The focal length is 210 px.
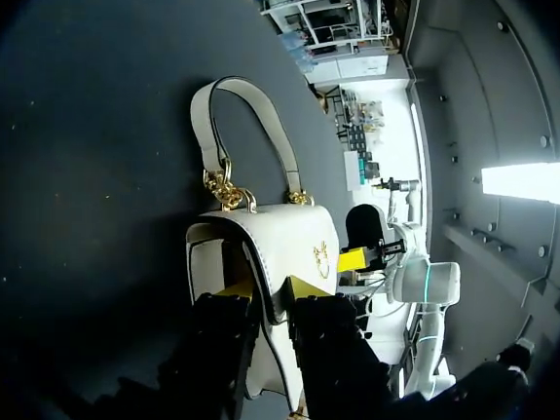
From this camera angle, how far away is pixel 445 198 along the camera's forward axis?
4345mm

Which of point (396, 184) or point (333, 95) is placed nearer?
point (396, 184)

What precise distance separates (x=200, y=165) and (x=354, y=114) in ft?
19.51

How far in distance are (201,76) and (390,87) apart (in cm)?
645.4

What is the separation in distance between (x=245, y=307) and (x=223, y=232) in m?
0.04

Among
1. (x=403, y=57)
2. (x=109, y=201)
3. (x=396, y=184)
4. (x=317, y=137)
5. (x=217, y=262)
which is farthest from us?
(x=403, y=57)

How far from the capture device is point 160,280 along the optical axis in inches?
3.57

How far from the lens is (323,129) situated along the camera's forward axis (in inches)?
24.42

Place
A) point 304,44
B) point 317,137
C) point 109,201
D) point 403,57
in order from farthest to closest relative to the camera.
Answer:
point 403,57
point 304,44
point 317,137
point 109,201

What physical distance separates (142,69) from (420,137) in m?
6.45

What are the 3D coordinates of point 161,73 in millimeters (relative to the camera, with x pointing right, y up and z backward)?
(-69, 80, -87)

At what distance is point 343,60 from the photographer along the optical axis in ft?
11.96

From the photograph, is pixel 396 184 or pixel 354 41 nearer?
pixel 396 184

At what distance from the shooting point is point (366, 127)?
5.11 meters

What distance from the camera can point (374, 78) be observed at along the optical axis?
4277mm

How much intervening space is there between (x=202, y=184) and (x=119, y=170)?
61mm

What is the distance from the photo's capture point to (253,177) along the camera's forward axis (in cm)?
19.0

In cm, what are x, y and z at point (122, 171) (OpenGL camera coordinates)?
(-7.2, 1.8, -7.3)

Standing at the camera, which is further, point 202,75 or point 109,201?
point 202,75

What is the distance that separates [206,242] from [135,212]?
4.2 cm

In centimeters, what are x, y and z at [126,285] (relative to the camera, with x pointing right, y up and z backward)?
(-7.1, -3.5, -7.1)

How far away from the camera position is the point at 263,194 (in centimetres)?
20.7

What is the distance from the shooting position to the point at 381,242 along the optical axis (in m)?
0.30
